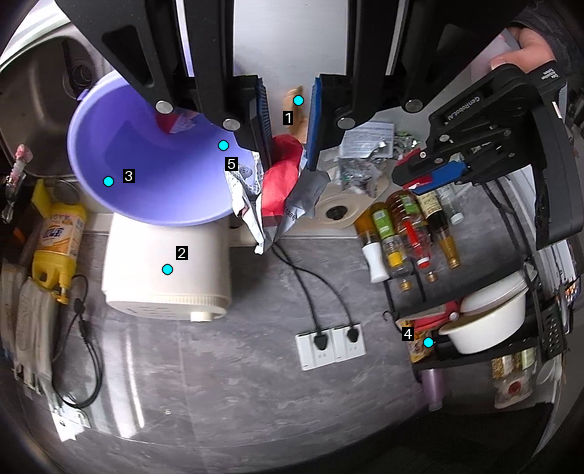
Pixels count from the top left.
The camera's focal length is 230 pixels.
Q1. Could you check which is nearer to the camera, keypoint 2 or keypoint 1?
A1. keypoint 2

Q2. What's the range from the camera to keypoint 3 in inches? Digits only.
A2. 7.3

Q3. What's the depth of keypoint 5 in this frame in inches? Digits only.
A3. 10.8

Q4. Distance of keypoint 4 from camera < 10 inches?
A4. no

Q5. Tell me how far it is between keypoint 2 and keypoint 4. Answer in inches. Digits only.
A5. 27.5

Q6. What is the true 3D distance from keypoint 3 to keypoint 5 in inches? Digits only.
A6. 6.2

